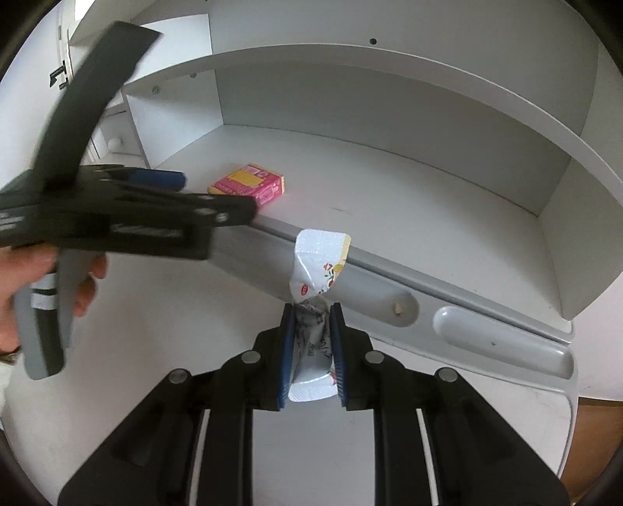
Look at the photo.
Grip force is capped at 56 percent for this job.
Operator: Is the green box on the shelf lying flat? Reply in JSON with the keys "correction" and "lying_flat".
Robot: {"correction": "The box on the shelf is pink and yellow, not green.", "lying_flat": true}
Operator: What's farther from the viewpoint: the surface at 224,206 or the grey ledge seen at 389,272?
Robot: The grey ledge seen at 389,272.
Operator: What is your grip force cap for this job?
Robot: My grip force is capped at 56 percent.
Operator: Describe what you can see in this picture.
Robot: My black gripper jaws hold a crumpled, mostly white wrapper in front of a white desk with a curved shelf and a small pink box, while a hand holds another dark gripper-like tool on the left.
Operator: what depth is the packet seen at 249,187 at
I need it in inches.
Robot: 7.0 inches.
